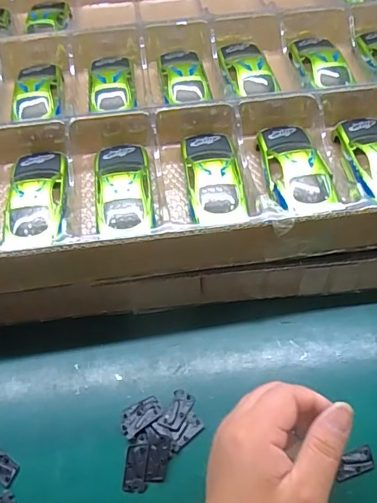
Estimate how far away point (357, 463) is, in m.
0.358
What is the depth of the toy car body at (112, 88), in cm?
50.2
